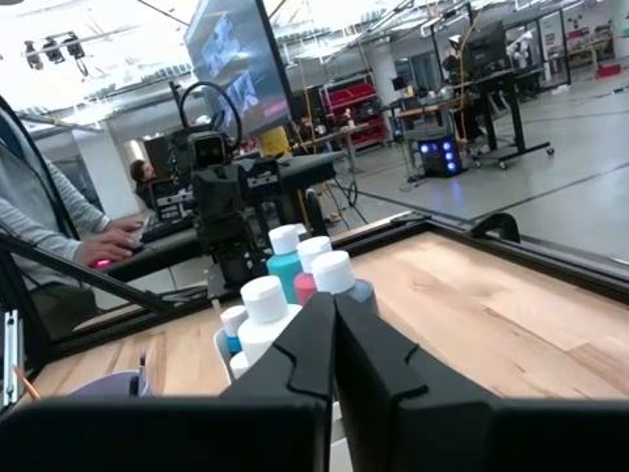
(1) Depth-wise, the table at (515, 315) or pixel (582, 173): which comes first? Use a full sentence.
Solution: Of the table at (515, 315) and pixel (582, 173), the lower depth value goes to the table at (515, 315).
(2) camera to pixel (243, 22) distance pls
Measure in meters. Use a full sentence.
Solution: Relative to the camera, pixel (243, 22) sits at a depth of 1.020 meters.
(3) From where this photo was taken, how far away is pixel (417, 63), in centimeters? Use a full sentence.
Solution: Pixel (417, 63) sits 518.5 centimeters from the camera.
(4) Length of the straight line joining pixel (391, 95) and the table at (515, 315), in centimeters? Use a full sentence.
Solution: The direct distance between pixel (391, 95) and the table at (515, 315) works out to 514.1 centimeters.
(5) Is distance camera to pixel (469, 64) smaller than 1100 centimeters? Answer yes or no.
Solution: yes
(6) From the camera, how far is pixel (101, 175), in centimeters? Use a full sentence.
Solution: Pixel (101, 175) has a depth from the camera of 482.6 centimeters.
